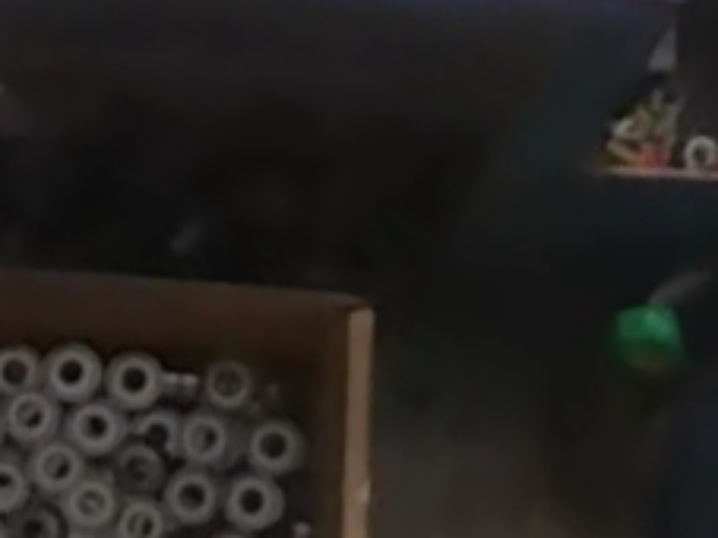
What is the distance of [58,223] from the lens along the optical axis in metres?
0.932

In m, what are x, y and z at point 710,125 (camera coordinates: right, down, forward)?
(0.155, -0.064, 0.805)

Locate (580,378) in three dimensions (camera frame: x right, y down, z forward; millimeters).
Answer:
(123, 61, 1013)

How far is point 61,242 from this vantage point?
942 mm

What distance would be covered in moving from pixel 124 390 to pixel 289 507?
10.7 centimetres

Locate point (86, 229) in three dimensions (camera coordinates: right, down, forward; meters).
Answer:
(-0.146, -0.021, 0.940)

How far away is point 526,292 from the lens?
1026 mm

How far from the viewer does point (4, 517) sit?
3.029 feet

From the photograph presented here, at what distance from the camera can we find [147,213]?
0.942 m

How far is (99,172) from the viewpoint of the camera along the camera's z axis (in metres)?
0.902

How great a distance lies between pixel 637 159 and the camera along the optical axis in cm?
78.5

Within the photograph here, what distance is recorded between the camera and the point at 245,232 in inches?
37.30

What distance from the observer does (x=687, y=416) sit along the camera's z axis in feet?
2.748
